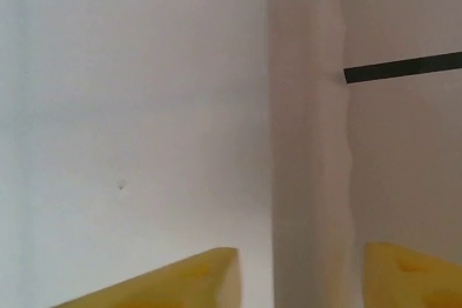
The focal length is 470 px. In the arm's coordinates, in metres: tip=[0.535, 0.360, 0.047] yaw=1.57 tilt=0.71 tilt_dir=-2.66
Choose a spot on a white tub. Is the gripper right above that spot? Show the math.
White tub: pixel (91, 107)
Going straight down, the gripper lands at: (327, 255)
Error right in the picture ≈ -0.076 m
Error up in the picture ≈ 0.040 m
Picture right, in the arm's axes = (cos(yaw), sin(yaw)) = (cos(1.57), sin(1.57)) = (0.001, 1.000)
Picture up, in the arm's axes = (-sin(yaw), cos(yaw)) = (-1.000, 0.001)
Move = error right × picture right + error up × picture up = -0.076 × (0.001, 1.000) + 0.040 × (-1.000, 0.001) = (-0.040, -0.076) m
Target = tip + move = (0.535, 0.360) + (-0.040, -0.076) = (0.495, 0.284) m
Distance to move = √((-0.040)² + (-0.076)²) = 0.086 m
Lined up (within 0.02 m)? 0.086 ≥ 0.02, so no
